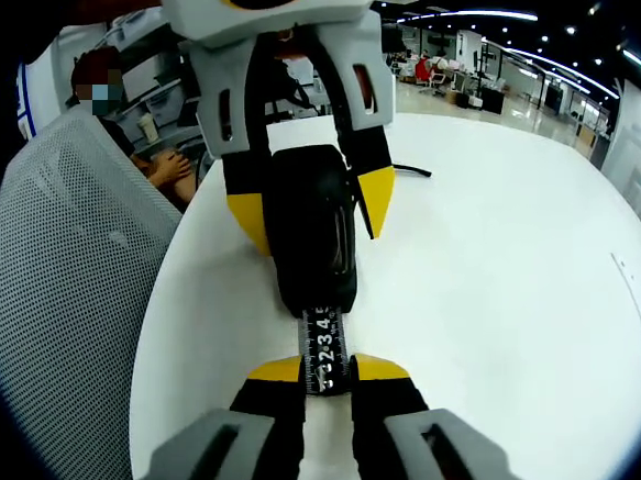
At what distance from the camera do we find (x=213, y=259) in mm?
189

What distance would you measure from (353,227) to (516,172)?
338 mm

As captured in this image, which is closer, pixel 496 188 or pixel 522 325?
pixel 522 325

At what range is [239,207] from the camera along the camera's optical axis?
12.7 centimetres

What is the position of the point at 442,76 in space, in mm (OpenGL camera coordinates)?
(2285, 3177, -3173)

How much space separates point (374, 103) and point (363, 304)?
12.2 cm

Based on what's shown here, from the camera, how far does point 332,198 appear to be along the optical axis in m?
0.109

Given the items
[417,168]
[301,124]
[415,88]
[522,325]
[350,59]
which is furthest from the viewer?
[415,88]

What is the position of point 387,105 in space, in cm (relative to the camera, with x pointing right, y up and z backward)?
(3.3, 6.7, -9.9)

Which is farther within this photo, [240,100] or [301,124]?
[301,124]

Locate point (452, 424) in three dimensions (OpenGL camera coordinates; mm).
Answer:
(39, -55, -44)

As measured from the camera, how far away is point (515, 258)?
0.514 ft

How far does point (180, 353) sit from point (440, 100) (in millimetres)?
4646

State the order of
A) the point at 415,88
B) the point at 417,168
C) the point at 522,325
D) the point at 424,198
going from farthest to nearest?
the point at 415,88
the point at 417,168
the point at 424,198
the point at 522,325

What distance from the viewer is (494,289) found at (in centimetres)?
14.1

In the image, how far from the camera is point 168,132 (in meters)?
0.927

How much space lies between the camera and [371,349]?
127mm

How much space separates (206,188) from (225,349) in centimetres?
22.2

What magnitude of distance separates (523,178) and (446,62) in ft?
15.645

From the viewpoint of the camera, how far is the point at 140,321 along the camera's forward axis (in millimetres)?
163

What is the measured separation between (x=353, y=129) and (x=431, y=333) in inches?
5.10

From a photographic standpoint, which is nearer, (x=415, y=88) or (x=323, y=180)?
(x=323, y=180)

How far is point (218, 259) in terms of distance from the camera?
0.620 feet
